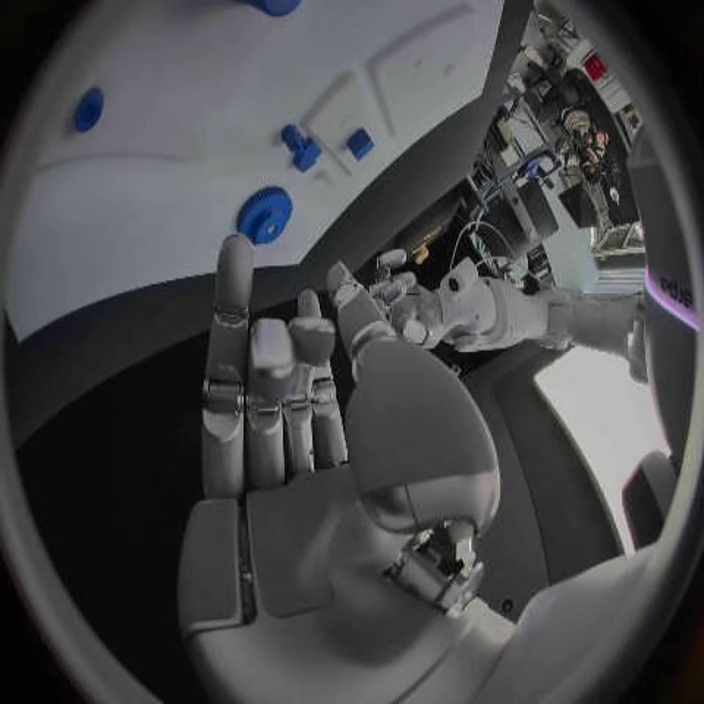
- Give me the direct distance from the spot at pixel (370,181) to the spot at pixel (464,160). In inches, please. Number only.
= 13.0
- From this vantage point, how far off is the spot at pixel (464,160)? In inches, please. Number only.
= 14.0
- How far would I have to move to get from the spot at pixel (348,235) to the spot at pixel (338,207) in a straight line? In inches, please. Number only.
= 5.4
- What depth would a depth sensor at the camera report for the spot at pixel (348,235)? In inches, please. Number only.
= 16.1
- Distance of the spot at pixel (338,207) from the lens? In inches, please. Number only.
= 10.8
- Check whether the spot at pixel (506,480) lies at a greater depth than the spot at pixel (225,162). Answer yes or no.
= Yes.
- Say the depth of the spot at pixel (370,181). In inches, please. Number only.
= 10.1
